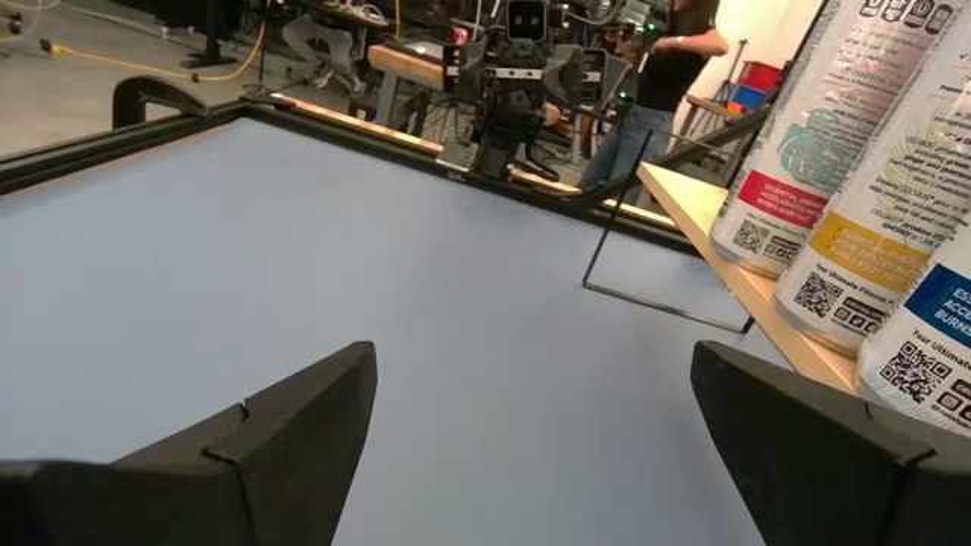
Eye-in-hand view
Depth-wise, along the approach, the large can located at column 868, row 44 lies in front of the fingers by 15.0cm.
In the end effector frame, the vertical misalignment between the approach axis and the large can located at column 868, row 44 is 8.0cm up.
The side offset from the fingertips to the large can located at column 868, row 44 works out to 16.2cm to the right.
